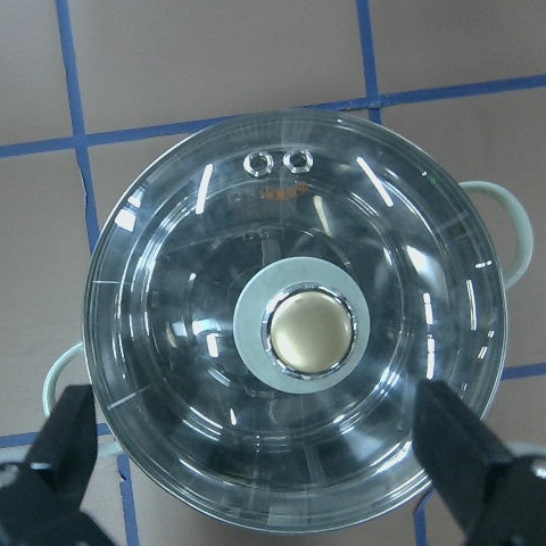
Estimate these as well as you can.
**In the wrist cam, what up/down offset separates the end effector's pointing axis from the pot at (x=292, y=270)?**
Up by 17 millimeters.

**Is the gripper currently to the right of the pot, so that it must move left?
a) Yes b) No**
b)

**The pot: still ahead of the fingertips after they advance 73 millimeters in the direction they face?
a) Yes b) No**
a)

